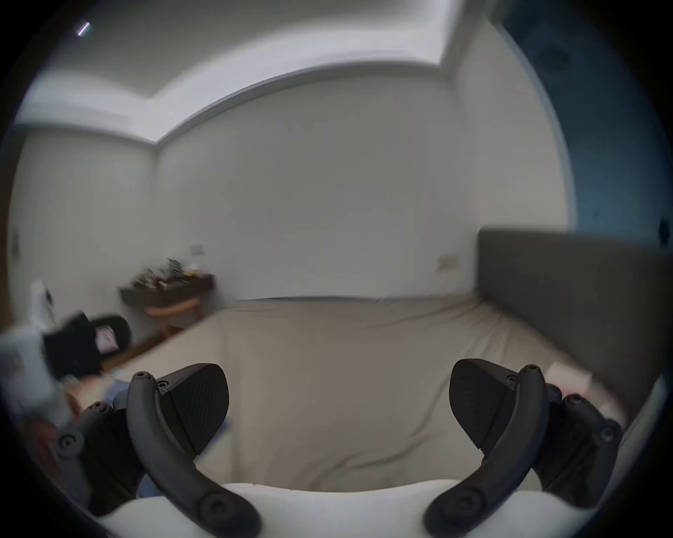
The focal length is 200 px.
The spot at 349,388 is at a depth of 0.6m.
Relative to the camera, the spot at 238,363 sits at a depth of 0.7m.
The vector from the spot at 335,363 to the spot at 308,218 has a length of 1.1m.
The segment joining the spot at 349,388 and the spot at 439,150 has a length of 1.6m.
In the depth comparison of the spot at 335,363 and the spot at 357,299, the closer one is the spot at 335,363.
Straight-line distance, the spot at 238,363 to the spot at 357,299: 1.0m.
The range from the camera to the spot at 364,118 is 1.3m.
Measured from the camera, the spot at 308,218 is 1.5m away.
